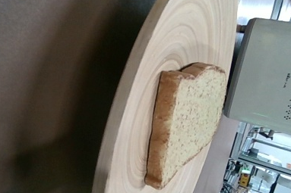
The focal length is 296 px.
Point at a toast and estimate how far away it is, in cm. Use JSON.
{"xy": [185, 118], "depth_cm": 29.3}
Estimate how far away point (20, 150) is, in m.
0.15
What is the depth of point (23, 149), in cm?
15.6
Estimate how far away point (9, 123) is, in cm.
14.2
